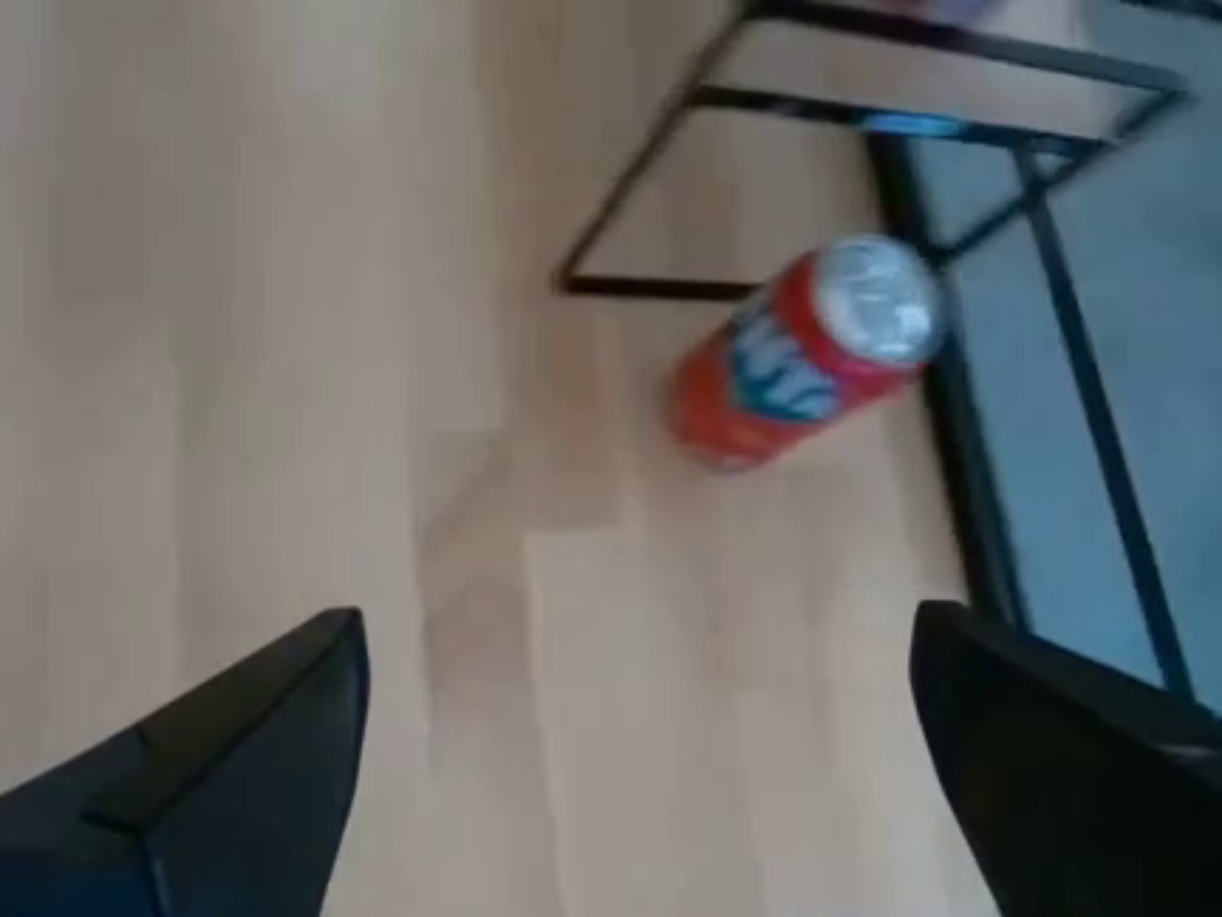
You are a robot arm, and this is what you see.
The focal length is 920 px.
Before the grasp: does the can at pixel (827, 341) fit within a 4.7 cm grip aperture? No
how long the can at pixel (827, 341) in real life
Answer in centimeters. Reply in plain English. Judging from the image, the can at pixel (827, 341) is about 12.8 cm long.
Find the depth of the can at pixel (827, 341). Answer in centimeters. Reply in plain English. The can at pixel (827, 341) appears at a camera distance of 34.2 cm.
